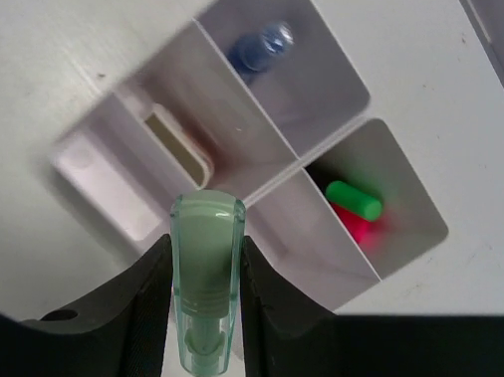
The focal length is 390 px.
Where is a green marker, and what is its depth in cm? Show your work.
Position in the image: (344, 195)
Opposite edges: (327, 187), (380, 213)
Size in pixels = √((380 - 327)² + (213 - 187)²) = 59 px
Physical size ≈ 4.0 cm
Distance = focal length × physical size / size in pixels = 390 × 4.0 / 59 = 26.4 cm
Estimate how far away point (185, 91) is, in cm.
26.7
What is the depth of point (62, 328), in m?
0.064
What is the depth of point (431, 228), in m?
0.244
